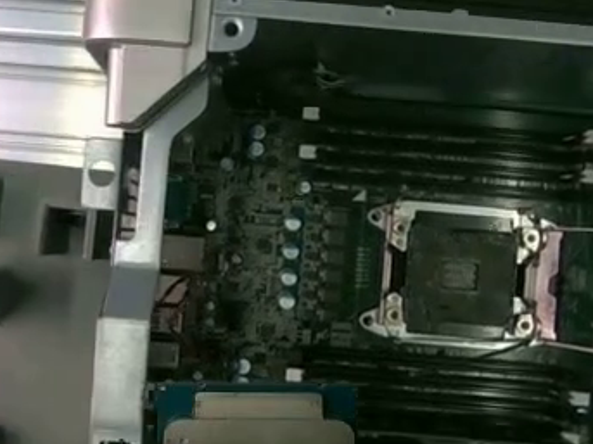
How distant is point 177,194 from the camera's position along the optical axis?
35.5 cm

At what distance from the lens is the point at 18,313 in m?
0.367

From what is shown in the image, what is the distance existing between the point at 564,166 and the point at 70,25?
0.932ft

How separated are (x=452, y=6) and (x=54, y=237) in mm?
228

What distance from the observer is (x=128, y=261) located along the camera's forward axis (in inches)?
9.02

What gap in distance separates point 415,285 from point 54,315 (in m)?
0.198

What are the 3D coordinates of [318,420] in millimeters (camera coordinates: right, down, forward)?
(5, 45, 156)

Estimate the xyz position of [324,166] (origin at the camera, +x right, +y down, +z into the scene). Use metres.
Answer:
(0.014, -0.030, 0.370)

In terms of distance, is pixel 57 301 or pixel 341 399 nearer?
pixel 341 399

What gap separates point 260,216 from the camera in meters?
0.370

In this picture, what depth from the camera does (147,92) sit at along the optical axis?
21.9 cm

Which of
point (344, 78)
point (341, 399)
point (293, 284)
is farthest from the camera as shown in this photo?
point (293, 284)

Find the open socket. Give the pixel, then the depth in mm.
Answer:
(453, 277), 378 mm

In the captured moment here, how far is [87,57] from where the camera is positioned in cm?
38.0

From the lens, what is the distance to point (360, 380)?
372 millimetres

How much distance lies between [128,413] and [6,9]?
0.270m

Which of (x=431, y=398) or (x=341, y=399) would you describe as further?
(x=431, y=398)

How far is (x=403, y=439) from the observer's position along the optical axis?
375 mm
